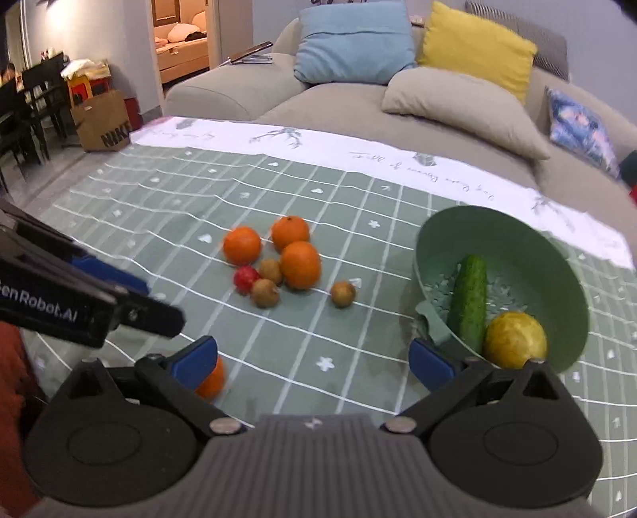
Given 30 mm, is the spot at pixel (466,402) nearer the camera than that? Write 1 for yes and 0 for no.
0
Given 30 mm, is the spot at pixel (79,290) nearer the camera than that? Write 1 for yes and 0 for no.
0
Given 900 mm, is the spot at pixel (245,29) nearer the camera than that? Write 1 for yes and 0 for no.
0
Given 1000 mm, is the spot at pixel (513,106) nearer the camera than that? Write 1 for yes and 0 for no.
1
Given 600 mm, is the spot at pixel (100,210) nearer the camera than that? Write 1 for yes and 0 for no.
1
